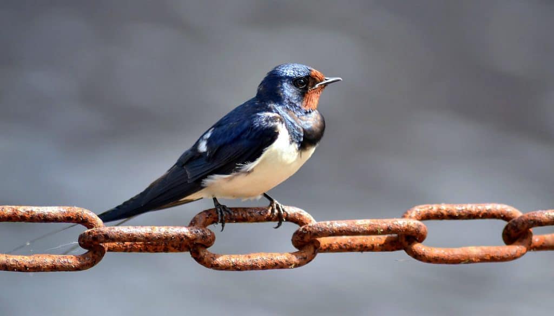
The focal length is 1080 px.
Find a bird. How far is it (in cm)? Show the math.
Pixel: (240, 149)
Edge pixels: (10, 251), (340, 80)
Span in the image = √((340 − 10)² + (251 − 80)²) = 372 px
Actual span ≈ 17.0 cm
Distance = focal length × actual span ÷ span in the image = 1080 × 17.0 ÷ 372 = 49.4 cm
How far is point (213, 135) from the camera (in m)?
0.50
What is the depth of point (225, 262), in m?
0.39
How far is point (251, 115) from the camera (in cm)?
49.7
